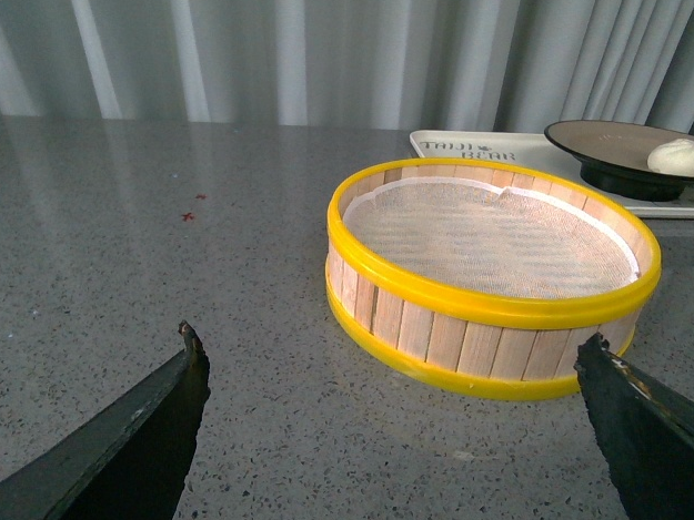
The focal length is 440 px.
The camera depth at the bun at pixel (677, 157) is 476 mm.
Between point (549, 88) and point (482, 350), the more distant from the lens is point (549, 88).
Point (376, 157) appears at a camera distance of 611 mm.
The z-distance from the camera to point (689, 291) is 350 mm.
